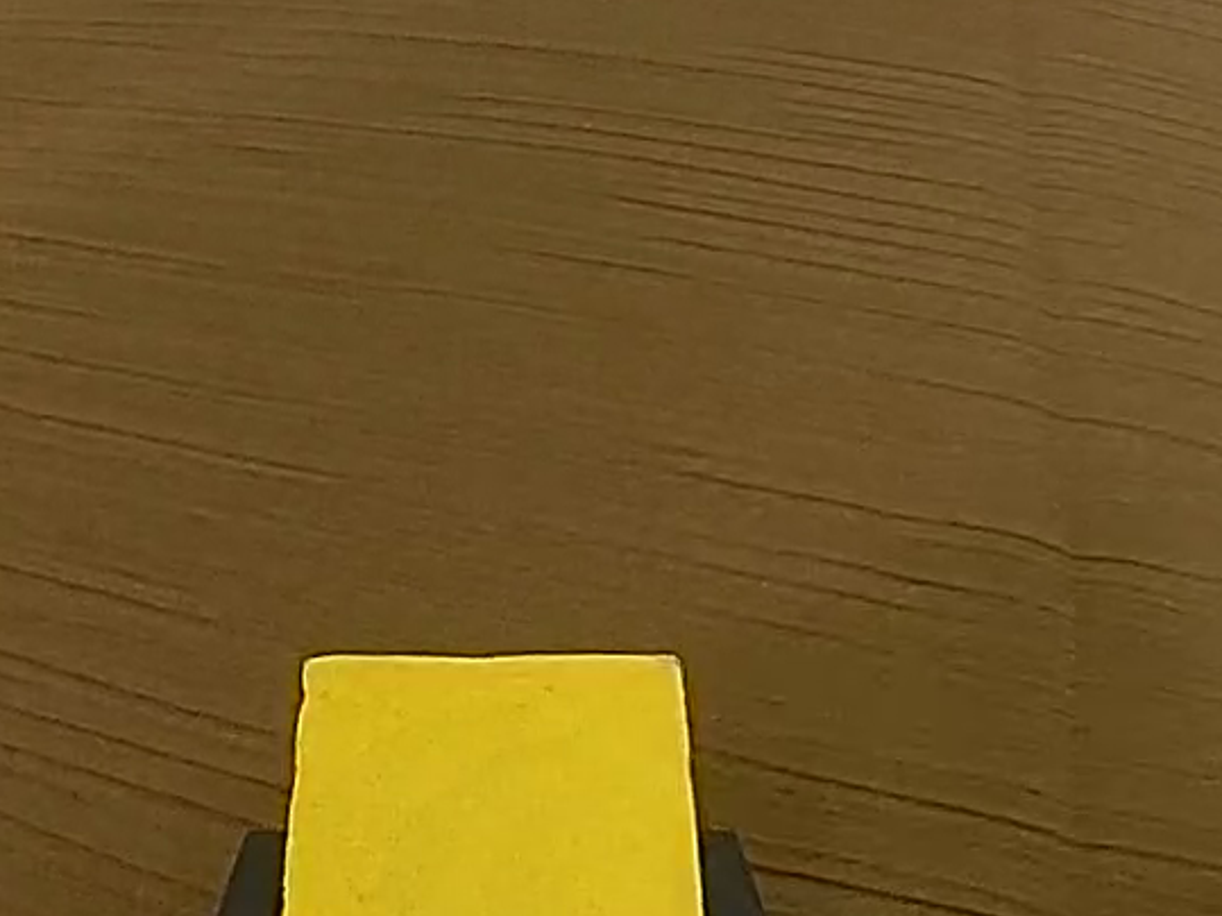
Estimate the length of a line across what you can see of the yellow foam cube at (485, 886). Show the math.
Physical span ~ 3.1 cm
Endpoints: (286, 886), (697, 886)
Span in the image = 697 - 286 = 411 px
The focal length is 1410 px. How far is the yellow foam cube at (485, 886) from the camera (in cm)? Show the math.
Depth = focal length * physical span / span in the image = 1410 * 3.1 / 411 = 10.6 cm
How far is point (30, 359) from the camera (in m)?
0.235
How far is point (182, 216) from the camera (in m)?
0.256
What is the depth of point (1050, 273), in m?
0.231
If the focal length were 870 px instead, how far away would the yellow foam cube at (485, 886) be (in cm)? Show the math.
Depth = focal length * physical span / span in the image = 870 * 3.1 / 411 = 6.6 cm
